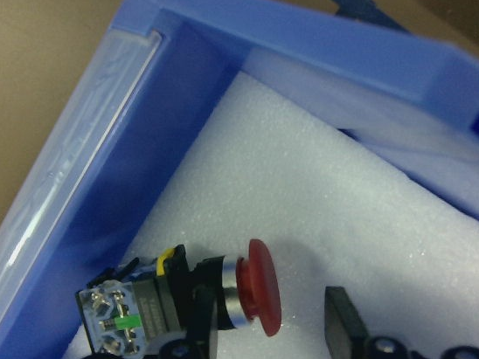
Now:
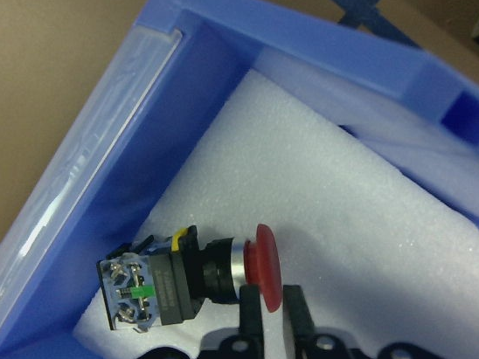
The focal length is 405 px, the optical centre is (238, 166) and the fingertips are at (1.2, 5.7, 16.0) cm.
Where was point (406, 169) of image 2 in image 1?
[413, 174]
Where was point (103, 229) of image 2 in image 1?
[86, 252]
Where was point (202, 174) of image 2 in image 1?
[192, 187]
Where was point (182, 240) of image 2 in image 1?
[167, 263]
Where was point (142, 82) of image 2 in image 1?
[120, 90]
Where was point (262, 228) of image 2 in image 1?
[255, 244]
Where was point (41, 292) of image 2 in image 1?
[19, 326]
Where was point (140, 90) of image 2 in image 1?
[118, 98]
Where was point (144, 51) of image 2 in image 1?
[121, 57]
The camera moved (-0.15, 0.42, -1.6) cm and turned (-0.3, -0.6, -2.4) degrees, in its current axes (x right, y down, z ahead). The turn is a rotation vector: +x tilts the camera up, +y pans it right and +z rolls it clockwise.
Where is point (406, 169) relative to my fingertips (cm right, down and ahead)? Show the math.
In image 1: (413, 174)
Lens distortion: small
Corrected for the turn = (413, 174) rotated by (0.3, 0.6, 2.4) degrees = (418, 179)
Disparity in x = 418 - 406 = 12 px
Pixels from centre = 418 - 238 = 180 px
Depth = (focal length · move right - pixels from centre · move ahead) / disparity = (405 · (-0.15) - 180 · (-1.6)) / 12 = (-60.75 - (-288)) / 12 = 227.25 / 12 = 18.9 cm
Right of the camera = (x - centre x) · depth / focal length = (406 - 238) · 18.9 / 405 = 7.8 cm
Down from the camera = (y - centre y) · depth / focal length = (169 - 166) · 18.9 / 405 = 0.1 cm
From the fingertips = (right, down, depth) - fingertips = (7.8, 0.1, 18.9) - (1.2, 5.7, 16.0) = (6.6, -5.6, 2.9) cm
Between the fingers? no
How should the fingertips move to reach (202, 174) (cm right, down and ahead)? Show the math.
In image 1: (192, 187)
Lens distortion: small
Corrected for the turn = (192, 187) rotated by (0.3, 0.6, 2.4) degrees = (196, 183)
Disparity in y = 183 - 174 = 9 px, too small to triangulate
Depth ≈ 20.3 cm
Right of the camera = (x - centre x) · depth / focal length = (202 - 238) · 20.3 / 405 = -1.8 cm
Down from the camera = (y - centre y) · depth / focal length = (174 - 166) · 20.3 / 405 = 0.4 cm
From the fingertips = (right, down, depth) - fingertips = (-1.8, 0.4, 20.3) - (1.2, 5.7, 16.0) = (-3.0, -5.3, 4.3) cm
Between the fingers? no
